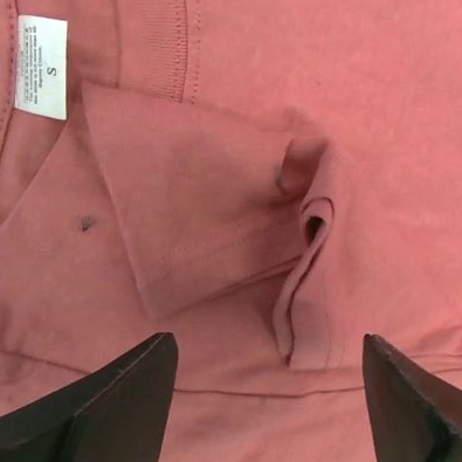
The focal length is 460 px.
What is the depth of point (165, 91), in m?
0.155
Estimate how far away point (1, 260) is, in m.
0.159
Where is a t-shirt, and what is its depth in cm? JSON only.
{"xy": [287, 171], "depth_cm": 17.1}
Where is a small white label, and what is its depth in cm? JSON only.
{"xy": [42, 36], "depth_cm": 12.3}
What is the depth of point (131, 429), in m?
0.105
